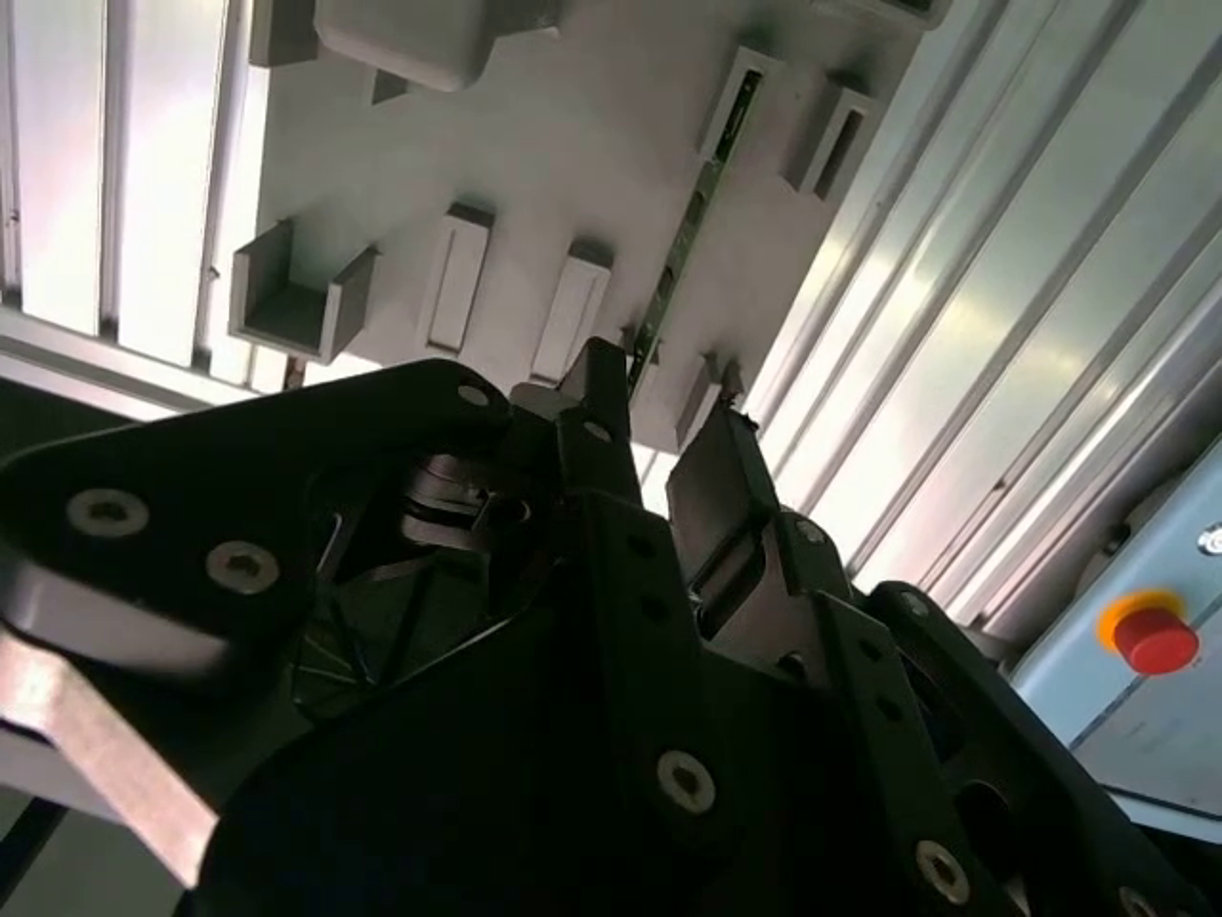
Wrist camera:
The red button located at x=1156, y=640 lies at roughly 31.7cm from the camera.
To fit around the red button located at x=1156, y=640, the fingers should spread 3.0cm.
